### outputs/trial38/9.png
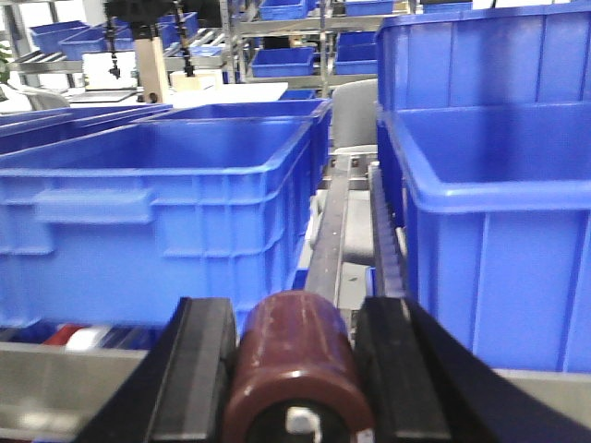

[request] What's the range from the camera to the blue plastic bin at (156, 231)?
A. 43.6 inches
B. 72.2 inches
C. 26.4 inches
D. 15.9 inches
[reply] D. 15.9 inches
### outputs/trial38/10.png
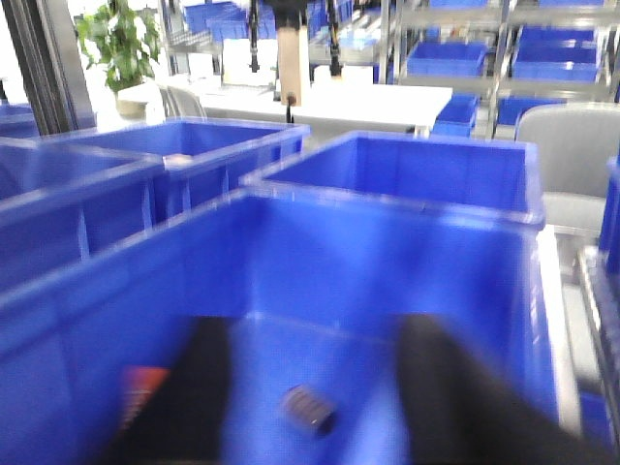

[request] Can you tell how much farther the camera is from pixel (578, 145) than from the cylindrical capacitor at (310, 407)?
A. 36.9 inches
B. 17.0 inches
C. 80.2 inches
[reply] A. 36.9 inches
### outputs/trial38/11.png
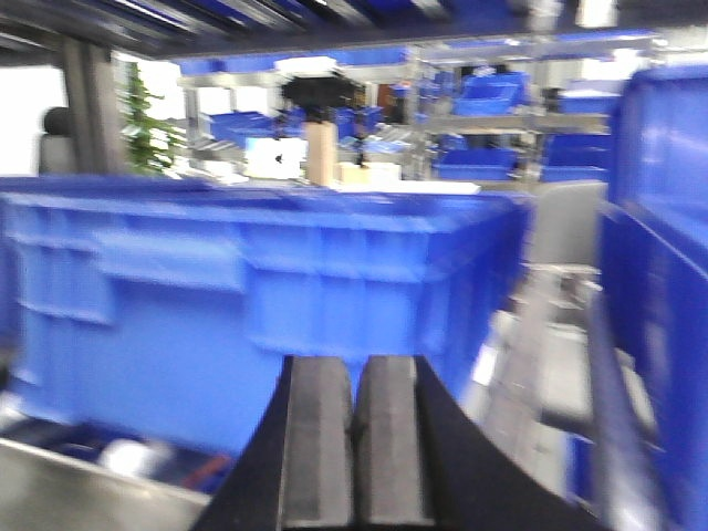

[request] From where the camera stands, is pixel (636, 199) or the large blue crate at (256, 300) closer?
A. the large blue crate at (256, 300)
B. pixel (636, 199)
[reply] A. the large blue crate at (256, 300)
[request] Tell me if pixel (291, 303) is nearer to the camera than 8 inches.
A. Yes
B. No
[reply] B. No
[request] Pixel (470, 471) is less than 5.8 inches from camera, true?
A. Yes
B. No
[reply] A. Yes
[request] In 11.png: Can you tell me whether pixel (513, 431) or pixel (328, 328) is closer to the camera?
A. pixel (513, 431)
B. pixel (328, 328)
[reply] B. pixel (328, 328)
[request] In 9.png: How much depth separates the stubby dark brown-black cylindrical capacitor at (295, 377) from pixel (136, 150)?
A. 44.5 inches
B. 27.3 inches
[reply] B. 27.3 inches
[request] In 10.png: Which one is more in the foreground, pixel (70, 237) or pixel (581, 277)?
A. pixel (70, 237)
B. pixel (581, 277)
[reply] A. pixel (70, 237)
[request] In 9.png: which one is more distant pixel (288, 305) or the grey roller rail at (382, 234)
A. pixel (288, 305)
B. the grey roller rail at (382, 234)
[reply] B. the grey roller rail at (382, 234)
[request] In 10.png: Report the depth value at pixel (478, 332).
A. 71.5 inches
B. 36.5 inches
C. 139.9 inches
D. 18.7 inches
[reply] D. 18.7 inches
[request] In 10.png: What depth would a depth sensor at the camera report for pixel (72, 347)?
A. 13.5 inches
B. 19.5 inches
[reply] A. 13.5 inches
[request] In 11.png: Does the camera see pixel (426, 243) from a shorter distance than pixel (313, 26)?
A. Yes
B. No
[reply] A. Yes
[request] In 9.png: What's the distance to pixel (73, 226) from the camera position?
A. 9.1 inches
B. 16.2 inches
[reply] B. 16.2 inches
